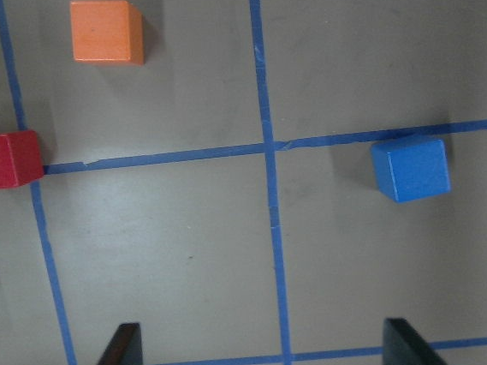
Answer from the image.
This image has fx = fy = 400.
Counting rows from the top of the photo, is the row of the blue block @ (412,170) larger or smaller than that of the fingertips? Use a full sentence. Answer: The row number is smaller for the blue block @ (412,170).
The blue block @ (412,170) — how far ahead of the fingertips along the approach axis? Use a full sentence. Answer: The along-axis distance from the fingertips to the blue block @ (412,170) works out to 0.199 m.
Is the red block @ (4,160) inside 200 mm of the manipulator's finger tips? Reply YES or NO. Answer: NO
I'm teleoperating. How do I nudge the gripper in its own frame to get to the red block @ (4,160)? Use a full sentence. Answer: In the end effector's own frame, reaching the red block @ (4,160) takes a move of 0.216 m left, 0.058 m up and 0.205 m forward.
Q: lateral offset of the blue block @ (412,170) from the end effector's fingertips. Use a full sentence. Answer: The sideways correction needed to align the end effector with the blue block @ (412,170) is 0.148 m right.
